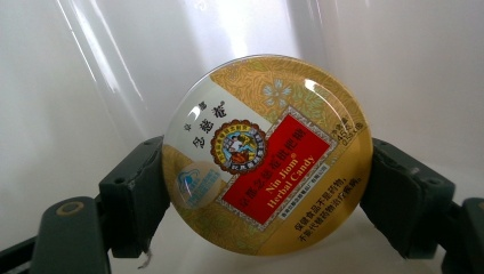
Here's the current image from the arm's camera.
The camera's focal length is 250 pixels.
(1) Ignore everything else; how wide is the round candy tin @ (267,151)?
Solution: Approximately 6.4 centimeters.
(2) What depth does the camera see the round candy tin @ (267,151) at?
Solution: It's about 7.3 centimeters away.
